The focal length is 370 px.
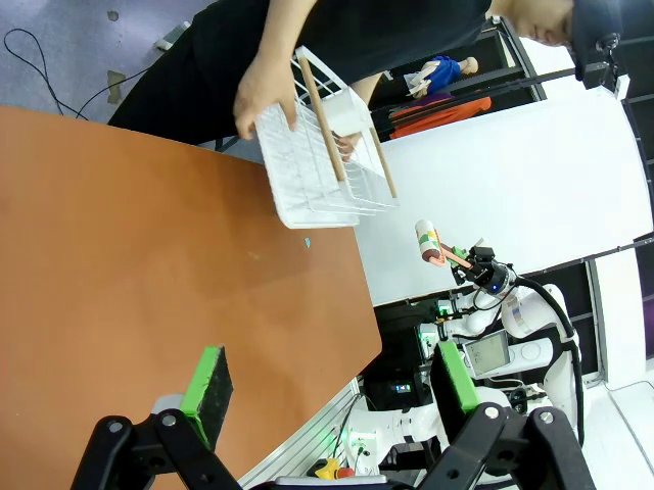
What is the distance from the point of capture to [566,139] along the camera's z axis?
1.930m

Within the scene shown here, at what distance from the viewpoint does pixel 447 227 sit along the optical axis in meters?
2.255

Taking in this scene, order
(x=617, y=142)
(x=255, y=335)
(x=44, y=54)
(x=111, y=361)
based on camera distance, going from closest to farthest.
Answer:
(x=111, y=361) < (x=255, y=335) < (x=44, y=54) < (x=617, y=142)

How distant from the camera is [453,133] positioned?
7.162 ft

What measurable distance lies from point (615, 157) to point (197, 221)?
2.484 m

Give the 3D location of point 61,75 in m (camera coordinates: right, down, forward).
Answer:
(-1.066, -0.707, 1.096)

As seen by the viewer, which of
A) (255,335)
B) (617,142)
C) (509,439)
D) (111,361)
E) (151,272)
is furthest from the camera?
(617,142)

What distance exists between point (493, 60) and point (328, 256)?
303.8cm

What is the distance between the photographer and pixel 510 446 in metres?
0.093

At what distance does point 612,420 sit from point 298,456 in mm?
3116

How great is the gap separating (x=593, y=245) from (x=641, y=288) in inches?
57.66

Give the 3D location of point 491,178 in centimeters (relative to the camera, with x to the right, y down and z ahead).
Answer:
(102.9, -45.4, 214.0)

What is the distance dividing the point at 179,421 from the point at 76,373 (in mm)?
342

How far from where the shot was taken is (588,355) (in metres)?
3.103

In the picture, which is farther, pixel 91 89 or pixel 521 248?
pixel 521 248

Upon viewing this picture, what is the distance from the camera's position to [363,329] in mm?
1108

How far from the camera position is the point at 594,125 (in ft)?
6.065

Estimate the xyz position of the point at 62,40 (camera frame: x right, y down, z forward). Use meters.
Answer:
(-1.115, -0.889, 1.091)

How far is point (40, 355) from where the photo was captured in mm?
294

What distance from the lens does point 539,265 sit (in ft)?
6.911

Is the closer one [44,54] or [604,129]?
[44,54]

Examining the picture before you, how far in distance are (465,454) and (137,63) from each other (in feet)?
6.460

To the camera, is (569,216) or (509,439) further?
(569,216)
